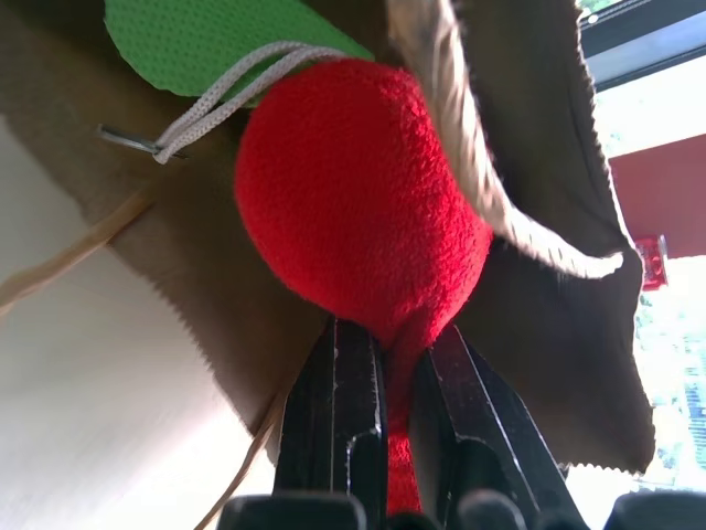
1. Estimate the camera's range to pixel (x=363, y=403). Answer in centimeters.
6 cm from the camera.
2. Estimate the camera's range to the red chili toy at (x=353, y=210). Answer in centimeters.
7 cm from the camera.
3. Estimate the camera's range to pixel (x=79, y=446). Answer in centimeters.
11 cm from the camera.
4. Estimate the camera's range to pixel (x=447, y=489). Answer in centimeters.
6 cm from the camera.
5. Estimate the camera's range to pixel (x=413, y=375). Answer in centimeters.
7 cm from the camera.
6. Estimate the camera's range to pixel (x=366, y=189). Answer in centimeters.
7 cm from the camera.
